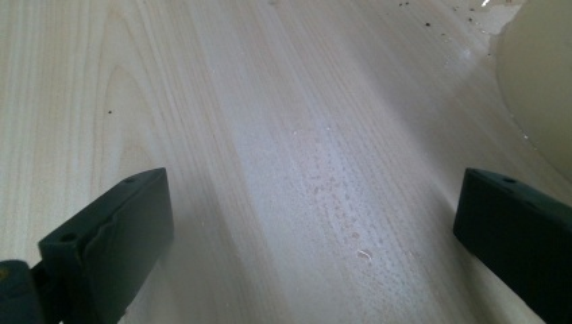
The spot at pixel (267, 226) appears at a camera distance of 98 millimetres.
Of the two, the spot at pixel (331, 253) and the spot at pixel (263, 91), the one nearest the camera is the spot at pixel (331, 253).
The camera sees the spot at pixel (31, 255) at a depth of 92 millimetres.
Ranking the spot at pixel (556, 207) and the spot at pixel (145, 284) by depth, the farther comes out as the spot at pixel (145, 284).
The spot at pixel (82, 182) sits 105 millimetres from the camera.
